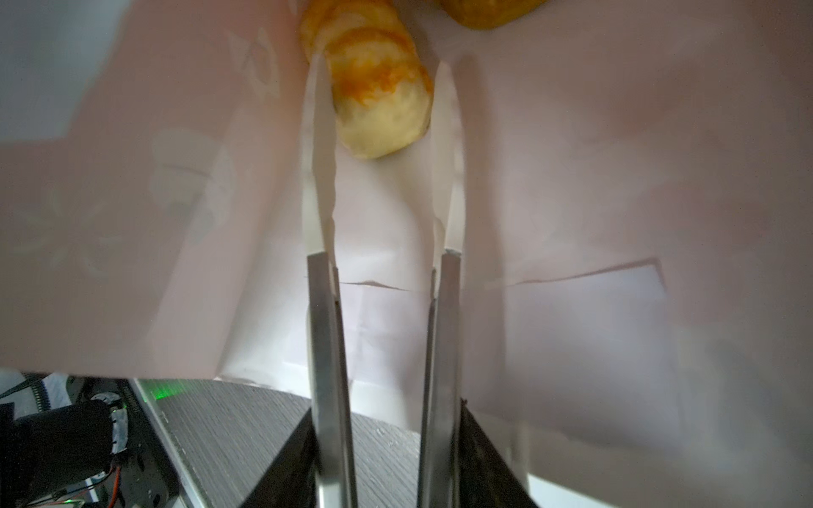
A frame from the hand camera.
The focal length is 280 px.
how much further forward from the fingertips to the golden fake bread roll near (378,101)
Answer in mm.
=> 97 millimetres.
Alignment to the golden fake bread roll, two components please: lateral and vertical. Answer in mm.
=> Left 3 millimetres, then up 89 millimetres.
